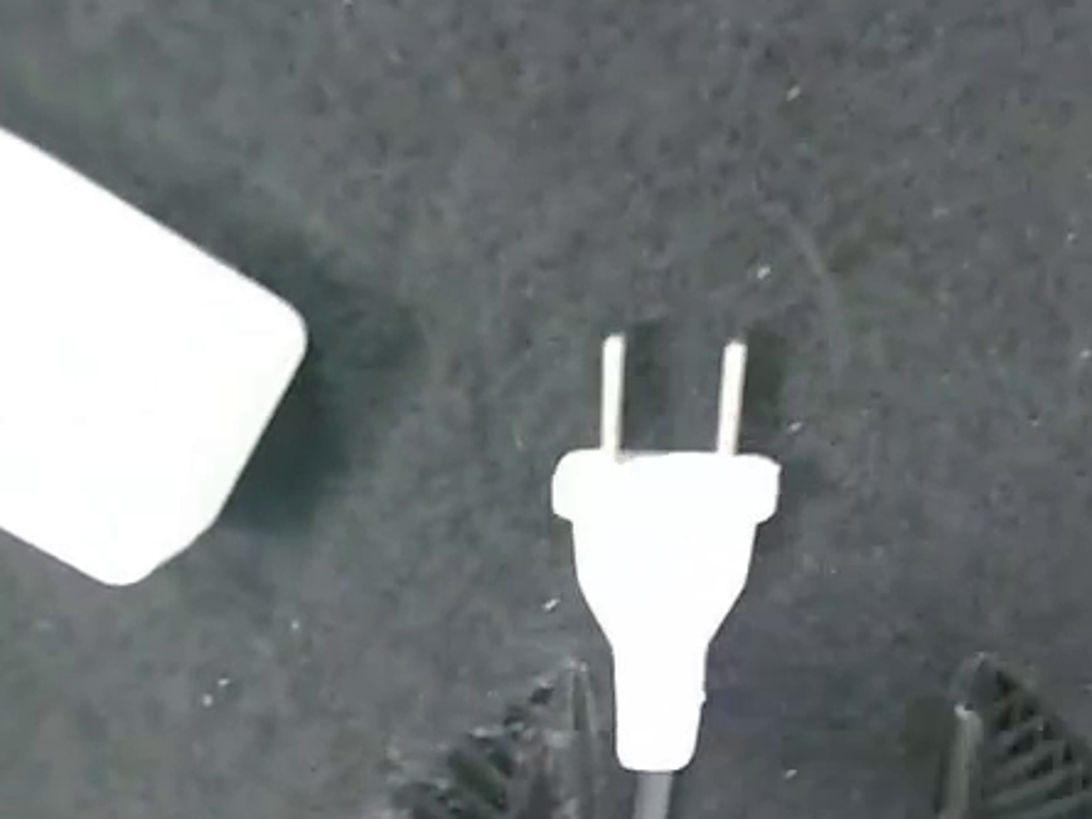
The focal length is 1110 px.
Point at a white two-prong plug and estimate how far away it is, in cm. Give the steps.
Position in the image: (667, 522)
Endpoints: (558, 512), (747, 575)
Span in the image = √((747 - 558)² + (575 - 512)²) = 199 px
Real span ≈ 2.2 cm
Depth = focal length × real span / span in the image = 1110 × 2.2 / 199 = 12.3 cm
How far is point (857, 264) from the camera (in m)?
0.123
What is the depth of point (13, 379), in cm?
10.6
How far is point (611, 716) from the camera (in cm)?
14.0
